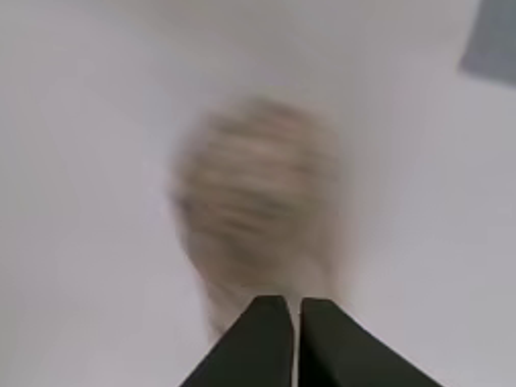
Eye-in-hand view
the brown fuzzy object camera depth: 20 cm.
